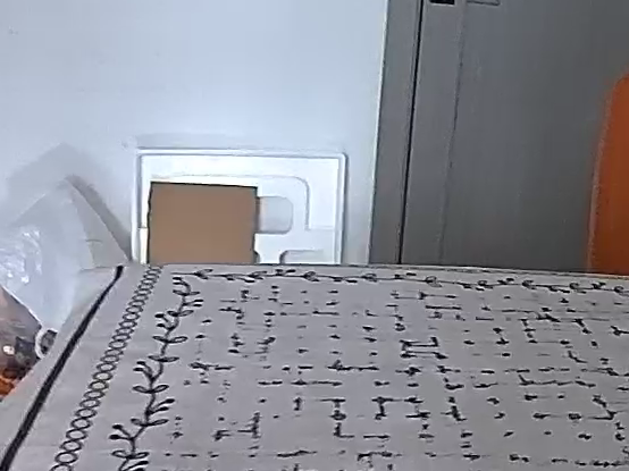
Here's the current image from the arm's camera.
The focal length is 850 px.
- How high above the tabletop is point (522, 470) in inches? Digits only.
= 0.0
